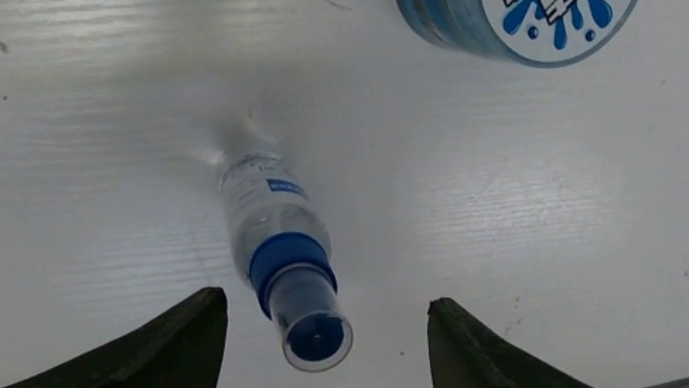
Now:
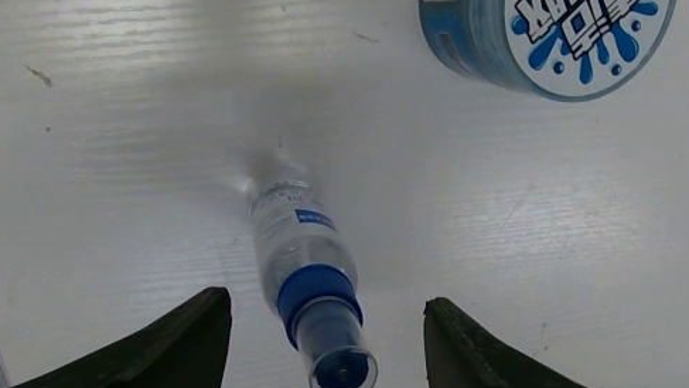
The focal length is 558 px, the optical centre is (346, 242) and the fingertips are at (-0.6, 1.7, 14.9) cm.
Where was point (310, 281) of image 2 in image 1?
[282, 248]
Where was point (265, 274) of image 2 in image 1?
[236, 246]
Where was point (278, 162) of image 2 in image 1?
[248, 133]
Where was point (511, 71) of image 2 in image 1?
[485, 36]
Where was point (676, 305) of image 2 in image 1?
[645, 277]
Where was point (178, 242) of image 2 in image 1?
[146, 217]
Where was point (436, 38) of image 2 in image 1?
[409, 6]
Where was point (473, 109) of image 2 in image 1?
[448, 82]
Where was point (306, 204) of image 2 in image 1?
[278, 174]
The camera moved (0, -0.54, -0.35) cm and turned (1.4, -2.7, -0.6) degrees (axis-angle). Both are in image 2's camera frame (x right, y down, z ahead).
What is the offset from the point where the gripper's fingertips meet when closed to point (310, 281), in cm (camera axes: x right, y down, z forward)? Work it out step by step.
Same point in image 1: (282, 248)
Lens distortion: small
Without the rotation = (282, 248) rotated by (-1.4, 2.7, 0.6) degrees = (308, 261)
Shift in y = 261 − 281 = -20 px
Pixels from centre = 261 − 242 = 19 px
Depth = (focal length × move down − pixels from centre × move ahead) / shift = (558 × (-0.54) − 19 × (-0.35)) / (-20) = (-301.32 − (-6.65)) / (-20) = -294.67 / (-20) = 14.7 cm
Right of the camera = (x − centre x) × depth / focal length = (310 − 346) × 14.7 / 558 = -0.9 cm
Down from the camera = (y − centre y) × depth / focal length = (281 − 242) × 14.7 / 558 = 1.0 cm
From the fingertips = (right, down, depth) − fingertips = (-0.9, 1.0, 14.7) − (-0.6, 1.7, 14.9) = (-0.3, -0.7, -0.2) cm
Is that point where the fingertips would close? yes
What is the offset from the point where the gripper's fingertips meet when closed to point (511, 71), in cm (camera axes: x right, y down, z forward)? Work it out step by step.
Same point in image 1: (485, 36)
Lens distortion: small
Without the rotation = (485, 36) rotated by (-1.4, 2.7, 0.6) degrees = (514, 50)
Shift in y = 50 − 71 = -21 px
Pixels from centre = 50 − 242 = -192 px
Depth = (focal length × move down − pixels from centre × move ahead) / shift = (558 × (-0.54) − (-192) × (-0.35)) / (-21) = (-301.32 − 67.2) / (-21) = -368.52 / (-21) = 17.5 cm
Right of the camera = (x − centre x) × depth / focal length = (511 − 346) × 17.5 / 558 = 5.2 cm
Down from the camera = (y − centre y) × depth / focal length = (71 − 242) × 17.5 / 558 = -5.4 cm
From the fingertips = (right, down, depth) − fingertips = (5.2, -5.4, 17.5) − (-0.6, 1.7, 14.9) = (5.8, -7.1, 2.6) cm
Is that point where the fingertips would close? no
